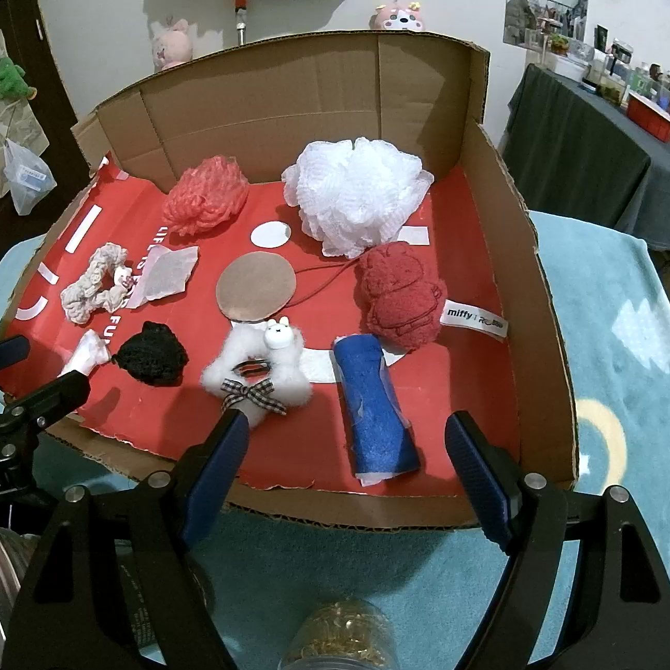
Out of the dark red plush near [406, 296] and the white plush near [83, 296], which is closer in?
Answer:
The dark red plush
